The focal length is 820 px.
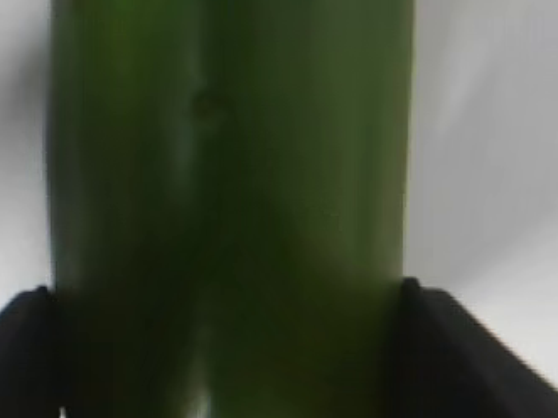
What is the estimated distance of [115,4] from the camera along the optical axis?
0.313 ft

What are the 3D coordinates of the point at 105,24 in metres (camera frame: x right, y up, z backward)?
(-0.021, 0.022, -0.097)

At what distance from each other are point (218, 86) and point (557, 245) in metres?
0.074

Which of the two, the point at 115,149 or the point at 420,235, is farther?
the point at 420,235

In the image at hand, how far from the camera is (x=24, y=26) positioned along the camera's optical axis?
5.03 inches

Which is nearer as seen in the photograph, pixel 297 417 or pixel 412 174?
pixel 297 417

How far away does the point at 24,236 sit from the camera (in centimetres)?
13.9

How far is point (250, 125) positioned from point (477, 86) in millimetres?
53

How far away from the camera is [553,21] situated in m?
0.129

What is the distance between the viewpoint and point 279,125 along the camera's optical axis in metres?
0.095

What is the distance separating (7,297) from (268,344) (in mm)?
62

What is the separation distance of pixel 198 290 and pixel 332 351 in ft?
0.063

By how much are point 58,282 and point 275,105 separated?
0.139 ft

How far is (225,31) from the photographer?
9.2 cm

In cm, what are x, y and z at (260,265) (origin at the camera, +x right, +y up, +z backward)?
(-0.2, -0.7, -9.8)

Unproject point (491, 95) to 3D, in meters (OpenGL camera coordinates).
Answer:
(0.034, 0.018, -0.133)

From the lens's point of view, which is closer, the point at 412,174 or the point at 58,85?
the point at 58,85

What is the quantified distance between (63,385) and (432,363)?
0.050 metres

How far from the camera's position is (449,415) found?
0.098 meters

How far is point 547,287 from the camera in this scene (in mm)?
143

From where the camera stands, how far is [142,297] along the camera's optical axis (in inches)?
3.96
